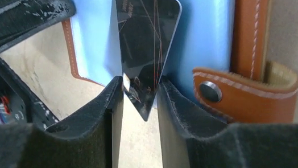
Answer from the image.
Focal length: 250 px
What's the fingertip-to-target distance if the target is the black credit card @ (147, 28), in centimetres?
4.2 centimetres.
